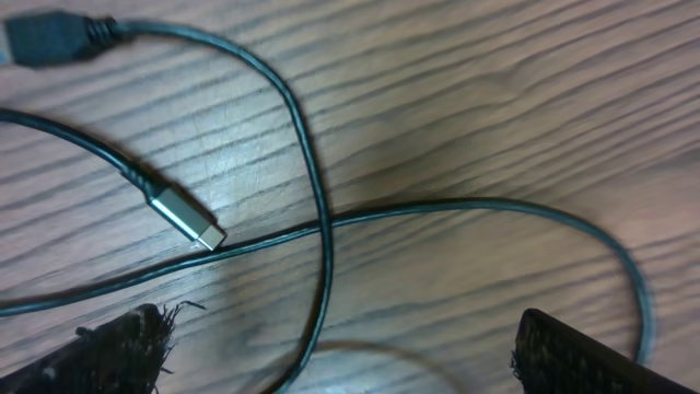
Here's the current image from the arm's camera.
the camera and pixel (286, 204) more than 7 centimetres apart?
yes
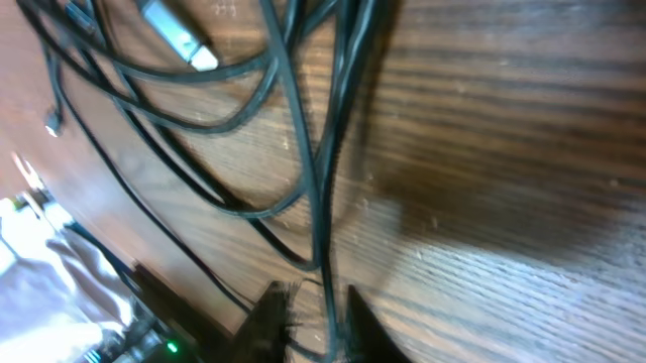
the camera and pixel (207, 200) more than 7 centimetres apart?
yes
